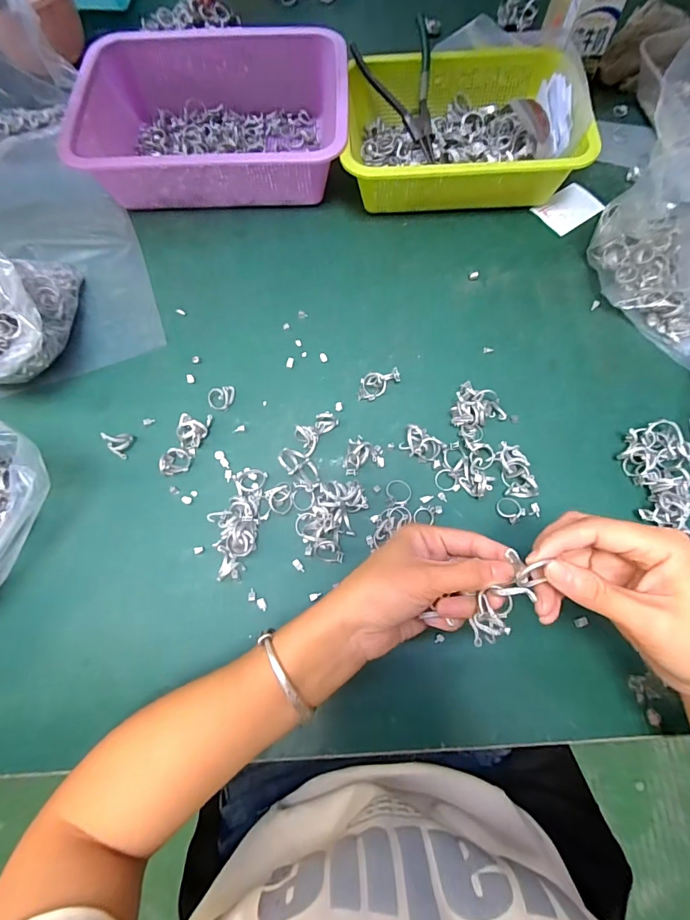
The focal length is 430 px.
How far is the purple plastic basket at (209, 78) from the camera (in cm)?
51.4
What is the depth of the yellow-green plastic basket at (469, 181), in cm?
50.0
